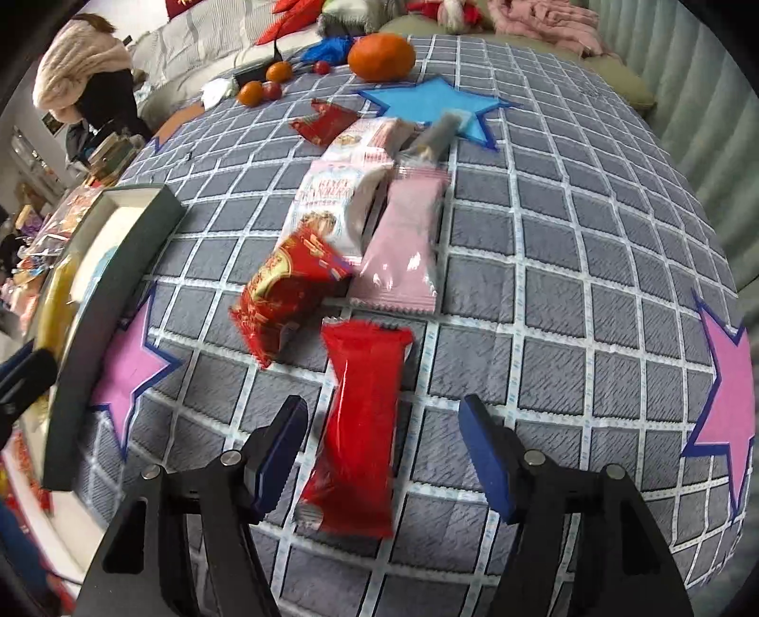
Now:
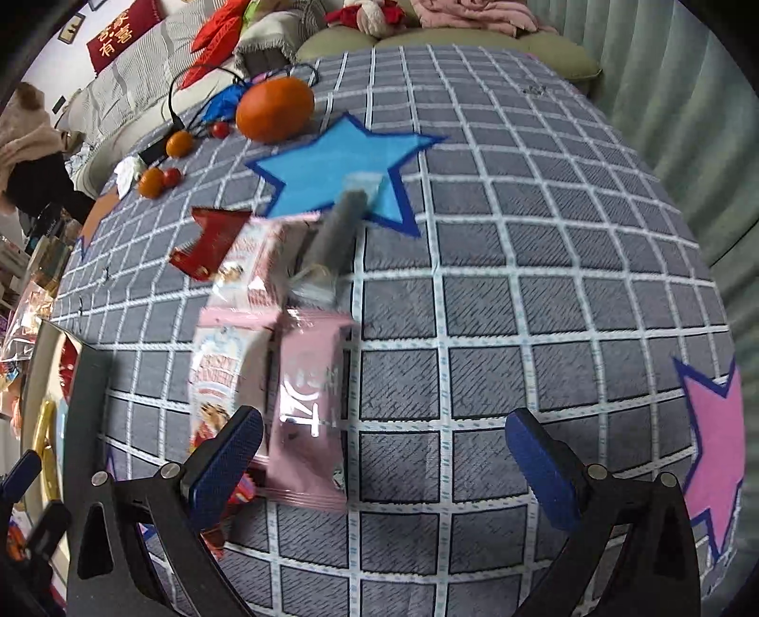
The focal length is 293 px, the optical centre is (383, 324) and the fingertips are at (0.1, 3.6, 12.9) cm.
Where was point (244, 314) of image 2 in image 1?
[359, 163]
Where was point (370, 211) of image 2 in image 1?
[461, 132]
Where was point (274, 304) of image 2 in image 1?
[388, 160]
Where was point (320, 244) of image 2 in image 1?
[426, 135]
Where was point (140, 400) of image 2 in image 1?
[214, 235]
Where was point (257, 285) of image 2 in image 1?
[374, 147]
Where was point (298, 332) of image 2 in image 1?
[406, 180]
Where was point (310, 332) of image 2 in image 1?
[418, 180]
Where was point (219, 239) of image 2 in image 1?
[335, 123]
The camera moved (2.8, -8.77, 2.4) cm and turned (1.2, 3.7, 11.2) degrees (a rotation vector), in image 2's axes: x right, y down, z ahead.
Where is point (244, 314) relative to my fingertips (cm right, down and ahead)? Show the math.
In image 1: (359, 163)
Lens distortion: too large to triangulate
Depth ≈ 14.2 cm
Right of the camera ≈ -7.3 cm
Down from the camera ≈ -0.5 cm
Offset = (right, down, depth) − fingertips = (-7.3, -0.5, 14.2) − (0.1, 3.6, 12.9) = (-7.4, -4.1, 1.3) cm
Between the fingers? no
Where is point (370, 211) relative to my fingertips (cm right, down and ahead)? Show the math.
In image 1: (461, 132)
Lens distortion: too large to triangulate
Depth ≈ 17.5 cm
Right of the camera ≈ -0.8 cm
Down from the camera ≈ -7.1 cm
Offset = (right, down, depth) − fingertips = (-0.8, -7.1, 17.5) − (0.1, 3.6, 12.9) = (-0.9, -10.7, 4.6) cm
Between the fingers? no
